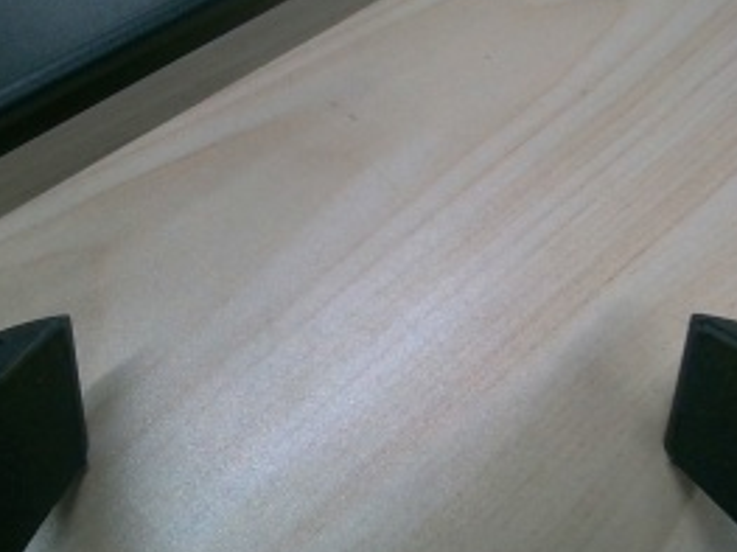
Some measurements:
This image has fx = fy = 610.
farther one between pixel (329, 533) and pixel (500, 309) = Pixel (500, 309).
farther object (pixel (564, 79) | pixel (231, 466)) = Pixel (564, 79).
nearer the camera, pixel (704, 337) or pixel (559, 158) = Pixel (704, 337).
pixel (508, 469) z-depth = 4.4 inches.
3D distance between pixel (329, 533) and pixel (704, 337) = 2.6 inches.
